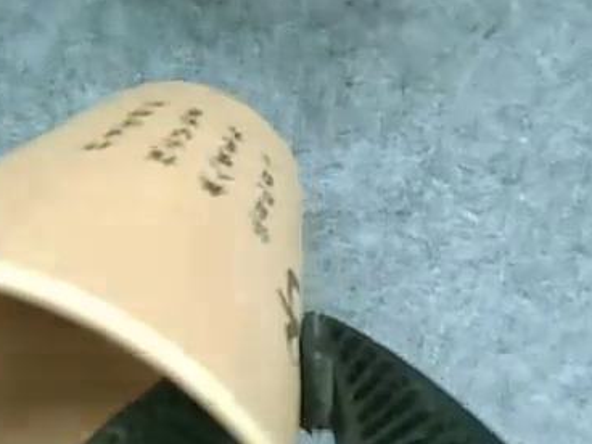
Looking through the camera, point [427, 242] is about 21.0 cm away.
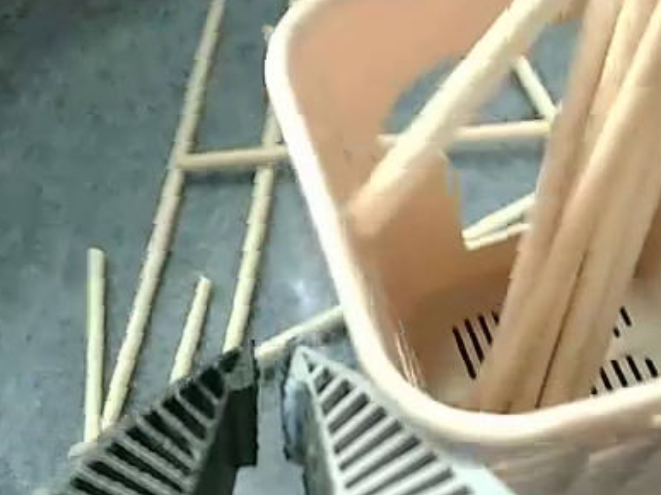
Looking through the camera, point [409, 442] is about 10.5 cm away.
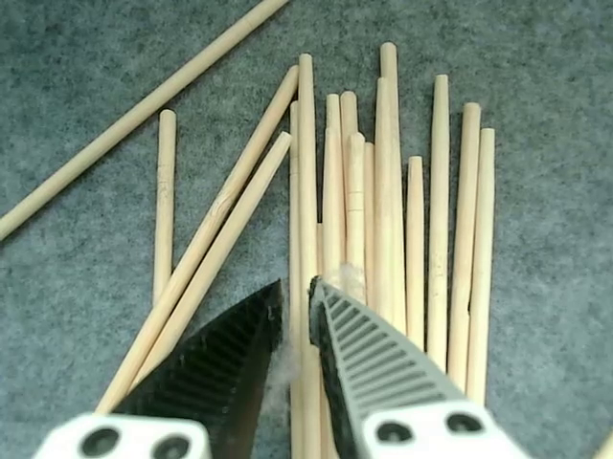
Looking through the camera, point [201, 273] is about 13.3 cm away.
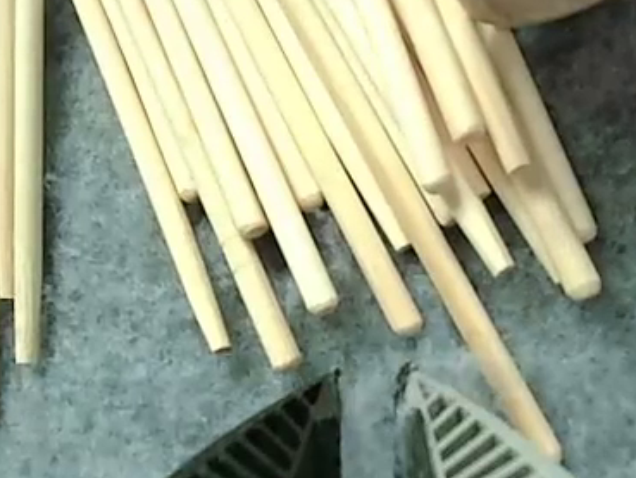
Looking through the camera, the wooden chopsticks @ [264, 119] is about 14.2 cm away.
